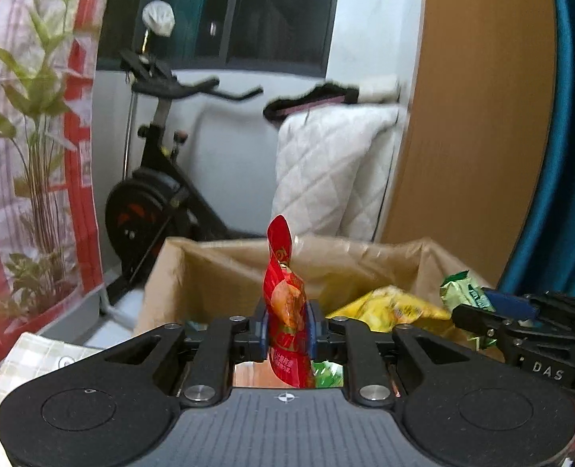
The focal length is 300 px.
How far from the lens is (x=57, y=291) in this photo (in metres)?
0.712

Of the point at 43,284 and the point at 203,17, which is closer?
the point at 43,284

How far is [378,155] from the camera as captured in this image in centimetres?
67.4

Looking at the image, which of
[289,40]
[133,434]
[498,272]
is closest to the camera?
[133,434]

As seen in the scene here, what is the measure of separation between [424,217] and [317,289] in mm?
323

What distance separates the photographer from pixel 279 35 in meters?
1.043

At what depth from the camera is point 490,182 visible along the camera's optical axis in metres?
0.449

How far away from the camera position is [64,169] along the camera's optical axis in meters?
0.666

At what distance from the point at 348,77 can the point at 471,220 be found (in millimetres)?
725

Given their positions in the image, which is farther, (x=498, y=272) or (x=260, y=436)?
(x=498, y=272)

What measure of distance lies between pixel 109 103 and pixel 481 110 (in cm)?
136.3

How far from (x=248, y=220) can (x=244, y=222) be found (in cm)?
1.9

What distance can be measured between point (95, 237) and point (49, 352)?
0.635 meters

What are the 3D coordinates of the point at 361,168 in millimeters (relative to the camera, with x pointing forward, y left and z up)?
(673, -174, 154)

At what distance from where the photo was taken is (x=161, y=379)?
2.58 inches

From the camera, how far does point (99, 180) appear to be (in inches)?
44.30

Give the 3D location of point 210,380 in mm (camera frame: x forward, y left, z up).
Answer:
(63, 18, -35)

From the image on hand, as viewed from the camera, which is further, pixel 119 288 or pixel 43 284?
pixel 119 288

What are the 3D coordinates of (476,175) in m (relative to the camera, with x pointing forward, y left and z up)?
(0.453, -0.344, 0.106)

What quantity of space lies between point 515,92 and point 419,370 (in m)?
0.579

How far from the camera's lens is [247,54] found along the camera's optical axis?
1105 millimetres

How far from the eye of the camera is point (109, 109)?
1.067 metres

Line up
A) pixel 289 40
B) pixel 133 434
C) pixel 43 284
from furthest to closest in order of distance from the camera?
pixel 289 40 → pixel 43 284 → pixel 133 434
